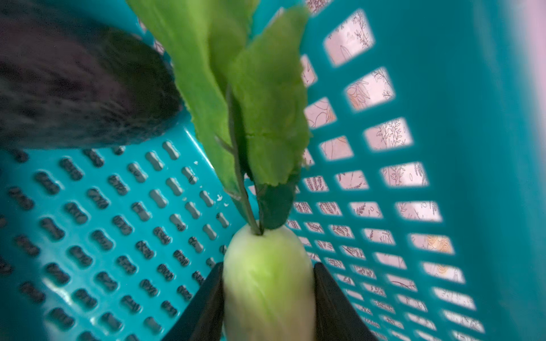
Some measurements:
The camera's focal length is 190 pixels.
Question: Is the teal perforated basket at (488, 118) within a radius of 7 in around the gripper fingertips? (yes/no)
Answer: Yes

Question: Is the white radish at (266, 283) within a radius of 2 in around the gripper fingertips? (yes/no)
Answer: Yes

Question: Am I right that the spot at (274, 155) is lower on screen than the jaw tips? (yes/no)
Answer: No

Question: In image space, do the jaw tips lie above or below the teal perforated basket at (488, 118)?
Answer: Below

